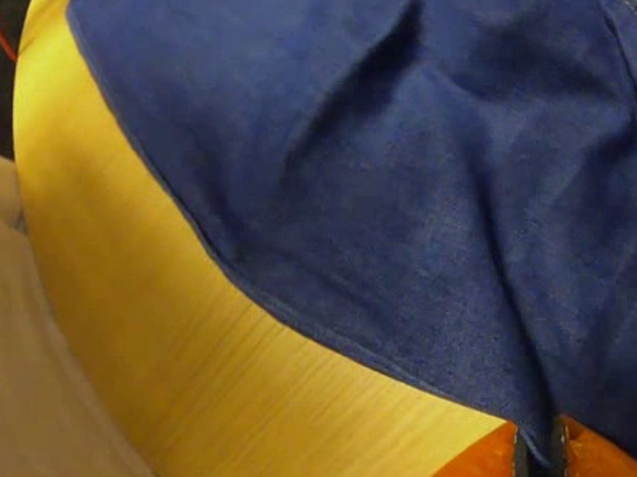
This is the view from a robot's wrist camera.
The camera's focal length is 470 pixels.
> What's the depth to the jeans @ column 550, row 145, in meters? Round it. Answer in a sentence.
From the lens, the jeans @ column 550, row 145 is about 0.13 m away.
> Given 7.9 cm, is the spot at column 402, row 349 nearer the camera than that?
Nope
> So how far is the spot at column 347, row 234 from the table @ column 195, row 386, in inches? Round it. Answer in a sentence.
The vector from the spot at column 347, row 234 to the table @ column 195, row 386 has a length of 4 in.
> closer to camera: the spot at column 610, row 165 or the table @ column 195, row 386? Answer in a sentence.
Between the table @ column 195, row 386 and the spot at column 610, row 165, the nearer to the camera turns out to be the spot at column 610, row 165.
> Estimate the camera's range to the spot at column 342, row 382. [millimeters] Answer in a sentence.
The spot at column 342, row 382 sits 146 mm from the camera.
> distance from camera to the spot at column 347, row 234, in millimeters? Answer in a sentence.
The camera is separated from the spot at column 347, row 234 by 154 mm.
